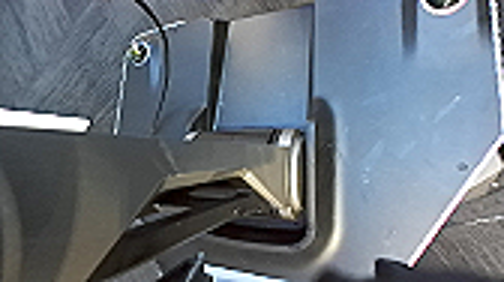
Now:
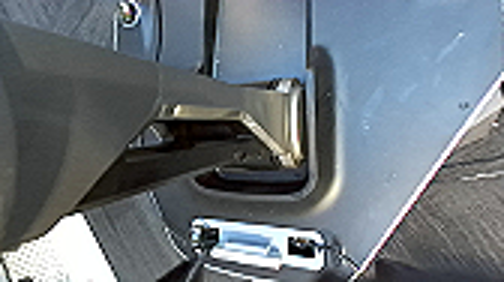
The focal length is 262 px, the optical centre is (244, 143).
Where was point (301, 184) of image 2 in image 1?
[300, 234]
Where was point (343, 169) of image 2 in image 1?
[342, 222]
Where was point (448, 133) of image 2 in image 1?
[448, 193]
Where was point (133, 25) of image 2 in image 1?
[142, 64]
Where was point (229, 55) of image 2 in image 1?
[233, 98]
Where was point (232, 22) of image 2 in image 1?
[237, 67]
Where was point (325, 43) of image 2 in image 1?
[326, 95]
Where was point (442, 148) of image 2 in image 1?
[442, 208]
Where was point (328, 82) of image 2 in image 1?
[328, 133]
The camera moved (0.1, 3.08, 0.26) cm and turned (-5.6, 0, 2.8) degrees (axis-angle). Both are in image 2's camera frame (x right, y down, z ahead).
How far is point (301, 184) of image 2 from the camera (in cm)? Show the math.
In image 1: (300, 234)
Lens distortion: small
Without the rotation = (300, 234) rotated by (5.6, 0, -2.8) degrees = (302, 203)
Shift in y = 203 - 184 = 19 px
Pixels from centre = 203 - 143 = 60 px
Depth = (focal length * move down - pixels from centre * move ahead) / shift = (262 * 3.08 - 60 * 0.26) / 19 = (806.96 - 15.6) / 19 = 791.36 / 19 = 41.7 cm
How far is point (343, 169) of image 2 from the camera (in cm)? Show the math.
In image 1: (342, 222)
Lens distortion: small
Without the rotation = (342, 222) rotated by (5.6, 0, -2.8) degrees = (343, 190)
Shift in y = 190 - 169 = 21 px
Pixels from centre = 190 - 143 = 47 px
Depth = (focal length * move down - pixels from centre * move ahead) / shift = (262 * 3.08 - 47 * 0.26) / 21 = (806.96 - 12.22) / 21 = 794.74 / 21 = 37.8 cm
